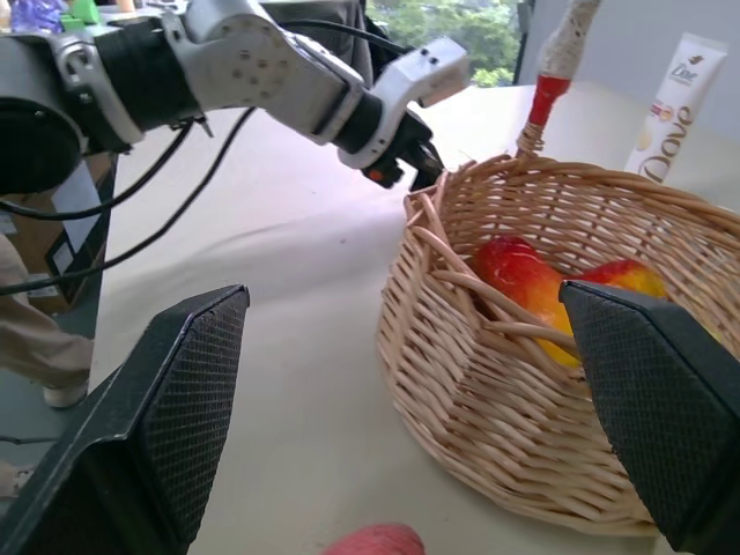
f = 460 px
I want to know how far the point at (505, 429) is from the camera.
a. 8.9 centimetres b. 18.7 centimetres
b
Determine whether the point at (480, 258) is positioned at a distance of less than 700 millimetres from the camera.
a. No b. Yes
b
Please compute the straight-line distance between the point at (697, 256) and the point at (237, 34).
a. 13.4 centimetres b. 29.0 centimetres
b
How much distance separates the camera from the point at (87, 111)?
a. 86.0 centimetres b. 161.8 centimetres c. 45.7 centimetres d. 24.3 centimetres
d
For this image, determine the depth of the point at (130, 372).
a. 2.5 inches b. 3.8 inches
a
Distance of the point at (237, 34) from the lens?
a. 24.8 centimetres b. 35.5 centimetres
a
